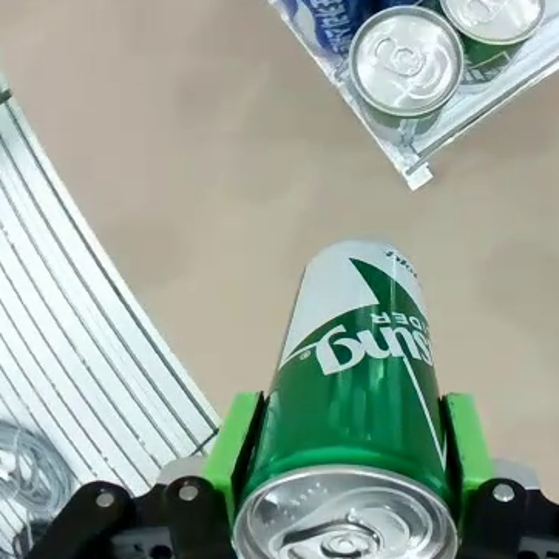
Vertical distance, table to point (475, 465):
0.283m.
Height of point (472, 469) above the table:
0.284m.
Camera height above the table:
0.392m.
